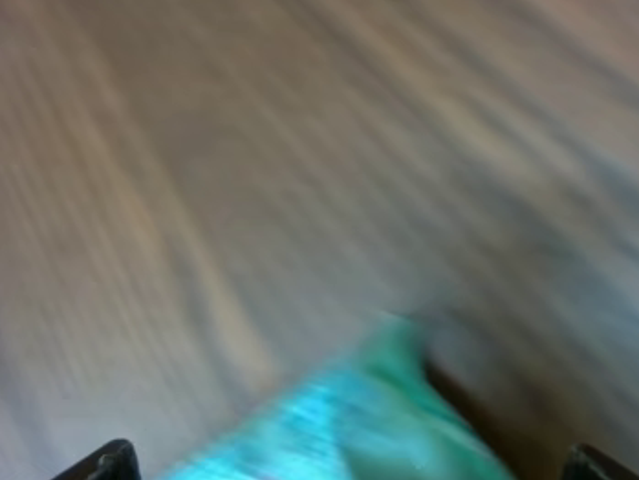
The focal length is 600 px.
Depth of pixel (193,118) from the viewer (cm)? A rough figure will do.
It's roughly 18 cm from the lens.
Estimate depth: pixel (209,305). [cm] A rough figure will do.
About 17 cm from the camera.
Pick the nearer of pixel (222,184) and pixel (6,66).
Pixel (222,184) sits closer.
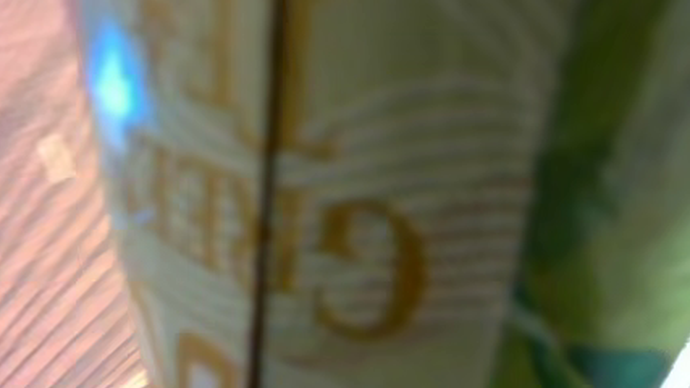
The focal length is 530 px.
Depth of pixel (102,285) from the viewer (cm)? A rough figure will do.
It's roughly 23 cm from the lens.
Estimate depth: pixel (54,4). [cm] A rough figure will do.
About 19 cm from the camera.
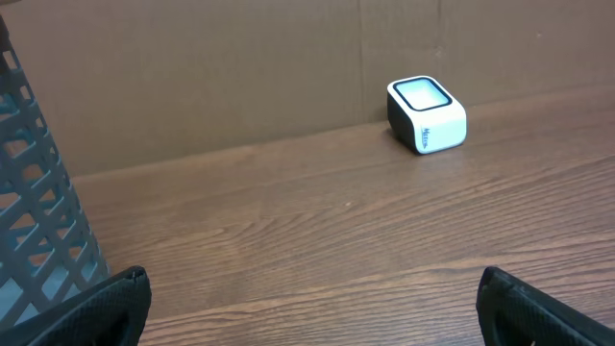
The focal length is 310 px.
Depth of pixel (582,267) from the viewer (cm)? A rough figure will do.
It's roughly 27 cm from the lens.
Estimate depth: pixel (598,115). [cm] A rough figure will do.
About 51 cm from the camera.
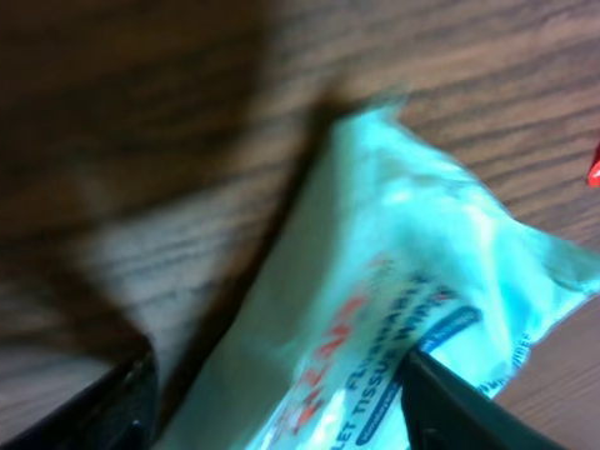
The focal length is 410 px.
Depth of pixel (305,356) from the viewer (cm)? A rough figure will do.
It's roughly 8 cm from the lens.
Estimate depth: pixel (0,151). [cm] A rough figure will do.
About 6 cm from the camera.
